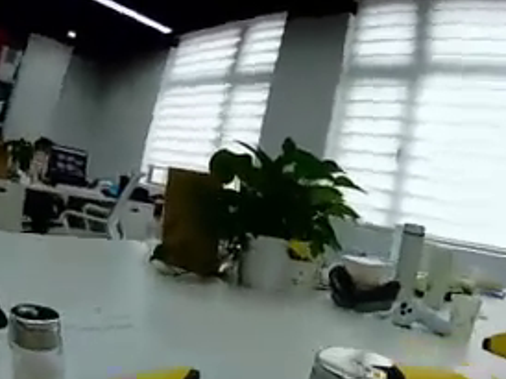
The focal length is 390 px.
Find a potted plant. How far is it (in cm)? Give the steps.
Pixel: (277, 204)
Edge pixels: (212, 219), (352, 209)
Apparent span = √((352 - 212)² + (219 - 209)²) = 140 px
Physical span ≈ 33.4 cm
Depth = focal length × physical span / apparent span = 390 × 33.4 / 140 = 93.0 cm
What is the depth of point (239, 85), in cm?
343.4
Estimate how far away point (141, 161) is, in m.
4.106
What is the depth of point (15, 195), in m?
2.173
